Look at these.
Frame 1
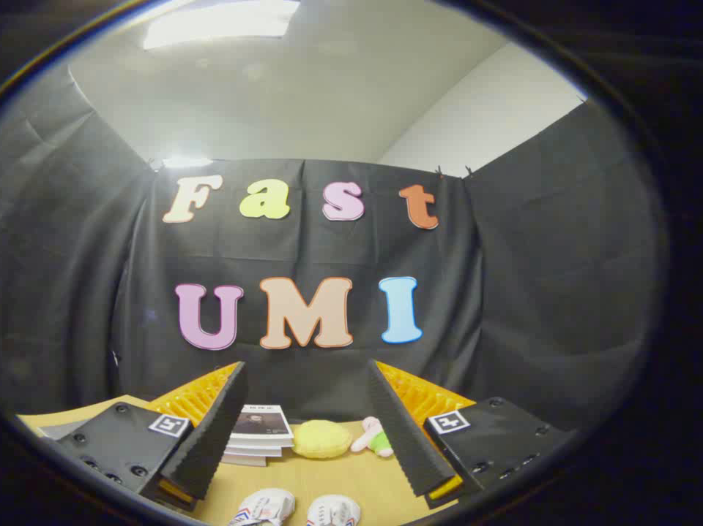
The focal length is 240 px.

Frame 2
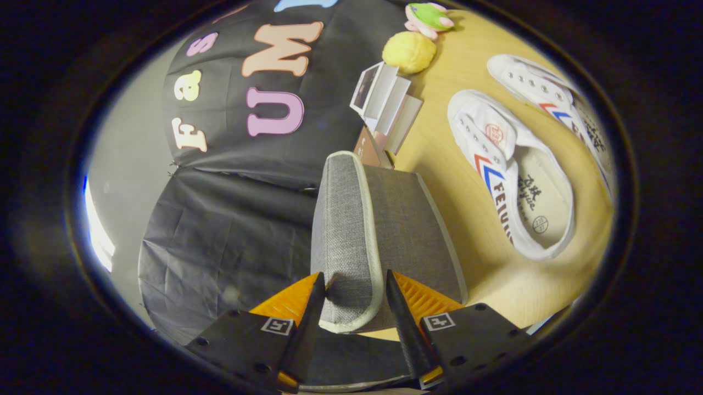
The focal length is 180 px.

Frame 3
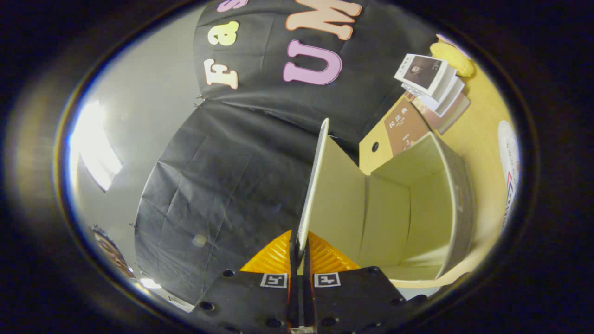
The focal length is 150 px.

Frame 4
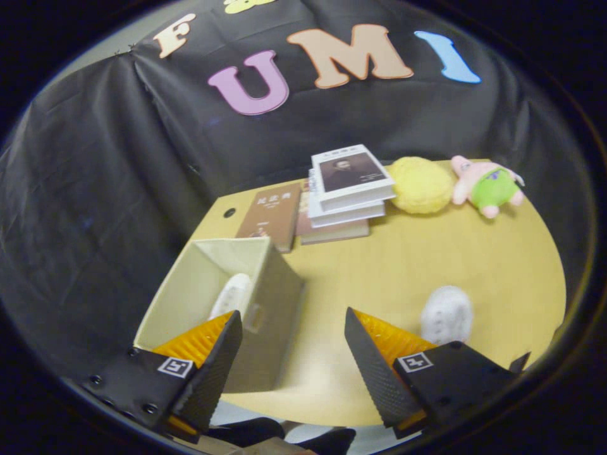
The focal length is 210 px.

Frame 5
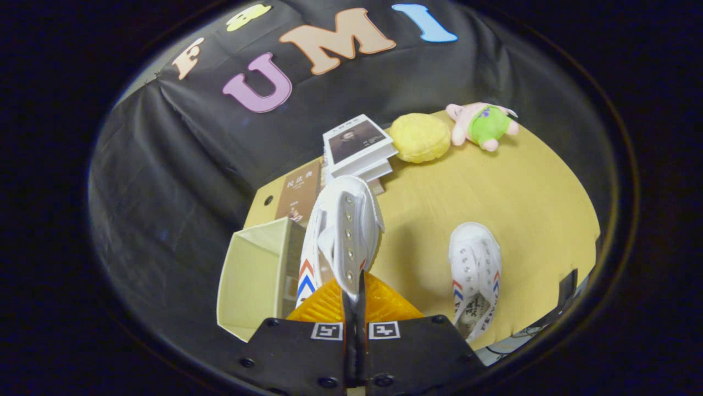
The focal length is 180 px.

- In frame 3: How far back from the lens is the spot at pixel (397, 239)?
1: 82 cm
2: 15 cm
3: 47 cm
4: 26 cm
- 4
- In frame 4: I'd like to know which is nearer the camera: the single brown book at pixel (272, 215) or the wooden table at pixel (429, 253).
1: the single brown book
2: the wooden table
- 2
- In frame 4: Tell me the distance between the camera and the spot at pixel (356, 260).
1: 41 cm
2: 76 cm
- 1
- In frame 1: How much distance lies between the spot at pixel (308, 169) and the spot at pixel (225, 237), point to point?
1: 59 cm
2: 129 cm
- 1
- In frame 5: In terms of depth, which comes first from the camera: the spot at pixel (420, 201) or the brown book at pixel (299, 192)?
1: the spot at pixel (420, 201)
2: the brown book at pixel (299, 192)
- 1
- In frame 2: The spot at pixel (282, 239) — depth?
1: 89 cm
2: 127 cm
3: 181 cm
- 1
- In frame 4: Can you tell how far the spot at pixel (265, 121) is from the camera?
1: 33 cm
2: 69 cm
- 2
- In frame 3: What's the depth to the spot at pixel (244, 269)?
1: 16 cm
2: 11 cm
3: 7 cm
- 3
